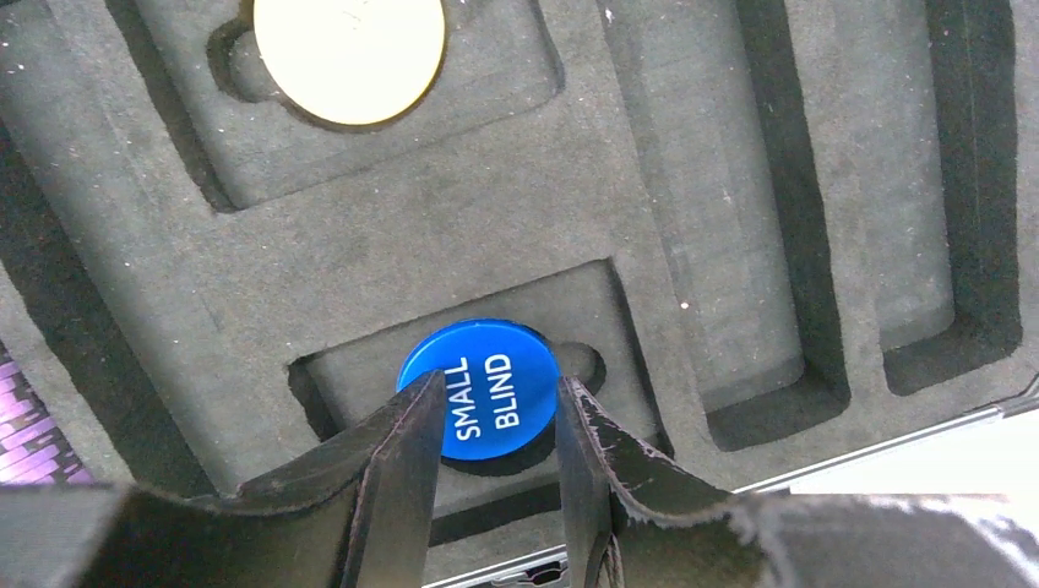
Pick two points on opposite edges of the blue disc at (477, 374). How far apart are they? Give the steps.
Actual size ≈ 4.1 cm
Endpoints: (445, 327), (525, 444)
Size in the image = √((525 - 445)² + (444 - 327)²) = 142 px
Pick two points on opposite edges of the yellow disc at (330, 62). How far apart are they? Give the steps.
Actual size ≈ 4.6 cm
Endpoints: (264, 62), (439, 62)
Size in the image = 439 - 264 = 175 px
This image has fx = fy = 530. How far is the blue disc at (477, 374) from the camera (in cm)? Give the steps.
Distance = focal length · actual size / size in the image = 530 · 4.1 / 142 = 15.3 cm
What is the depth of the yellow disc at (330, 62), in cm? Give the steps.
Distance = focal length · actual size / size in the image = 530 · 4.6 / 175 = 13.9 cm
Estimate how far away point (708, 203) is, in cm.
15.4
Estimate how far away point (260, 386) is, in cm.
14.0
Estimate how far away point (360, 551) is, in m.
0.071
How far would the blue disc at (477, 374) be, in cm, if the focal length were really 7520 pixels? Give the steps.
Distance = focal length · actual size / size in the image = 7520 · 4.1 / 142 = 217.1 cm
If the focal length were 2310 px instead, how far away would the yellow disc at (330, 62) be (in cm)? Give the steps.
Distance = focal length · actual size / size in the image = 2310 · 4.6 / 175 = 60.7 cm
